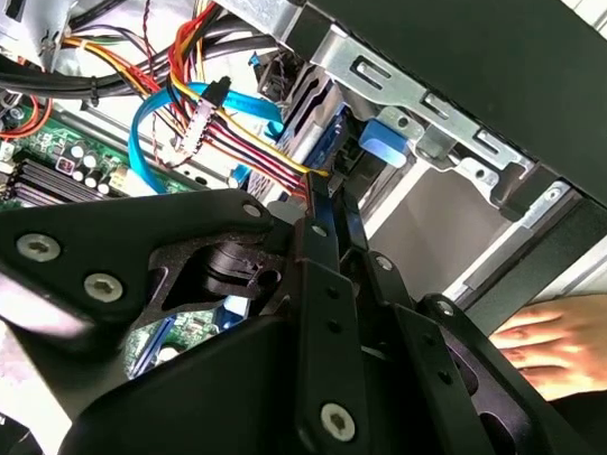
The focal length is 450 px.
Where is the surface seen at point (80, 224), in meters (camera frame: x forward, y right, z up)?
(0.079, -0.040, 0.001)

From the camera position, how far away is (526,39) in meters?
0.125

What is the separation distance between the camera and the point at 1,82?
19.9cm

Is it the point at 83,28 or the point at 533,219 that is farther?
the point at 83,28

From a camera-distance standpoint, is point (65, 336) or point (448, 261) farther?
point (448, 261)

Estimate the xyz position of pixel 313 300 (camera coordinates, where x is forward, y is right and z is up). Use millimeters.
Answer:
(88, 2, -15)

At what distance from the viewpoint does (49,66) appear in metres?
0.227

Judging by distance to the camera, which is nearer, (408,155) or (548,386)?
(408,155)

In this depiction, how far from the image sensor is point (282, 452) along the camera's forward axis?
0.063 meters

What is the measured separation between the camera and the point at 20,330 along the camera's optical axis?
6.7cm

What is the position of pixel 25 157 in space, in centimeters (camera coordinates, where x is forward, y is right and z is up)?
(29.4, -18.8, 4.8)

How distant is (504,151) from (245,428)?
125 mm

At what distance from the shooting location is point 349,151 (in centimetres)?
16.4

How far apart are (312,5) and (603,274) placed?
0.396 metres

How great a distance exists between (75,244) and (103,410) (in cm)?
3.0

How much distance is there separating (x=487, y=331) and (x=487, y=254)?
0.034 metres

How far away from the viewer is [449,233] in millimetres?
229

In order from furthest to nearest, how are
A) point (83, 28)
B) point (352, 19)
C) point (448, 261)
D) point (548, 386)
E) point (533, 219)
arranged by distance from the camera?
point (548, 386) > point (83, 28) > point (448, 261) > point (533, 219) > point (352, 19)

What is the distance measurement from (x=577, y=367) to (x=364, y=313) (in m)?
0.356

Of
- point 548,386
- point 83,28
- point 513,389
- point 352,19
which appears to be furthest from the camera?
point 548,386

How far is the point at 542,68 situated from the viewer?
130 mm

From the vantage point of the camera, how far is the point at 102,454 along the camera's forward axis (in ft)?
0.172

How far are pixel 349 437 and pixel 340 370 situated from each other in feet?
0.042
